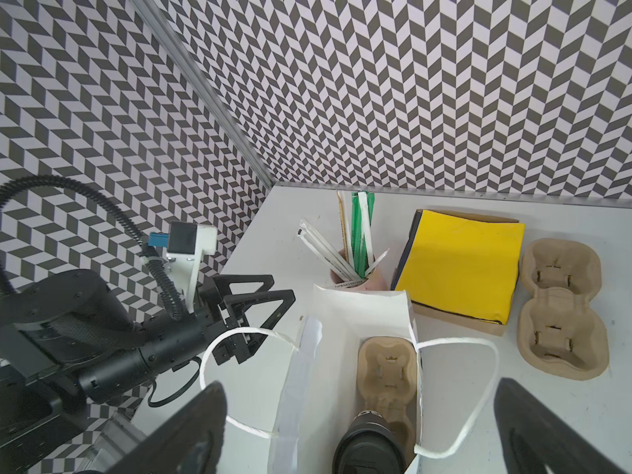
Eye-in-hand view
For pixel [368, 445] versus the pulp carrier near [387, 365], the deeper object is the pulp carrier near [387, 365].
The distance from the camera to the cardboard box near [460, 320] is 0.43 m.
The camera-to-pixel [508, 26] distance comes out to 0.36 m.
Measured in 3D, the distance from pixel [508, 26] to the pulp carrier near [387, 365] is 0.53 m.
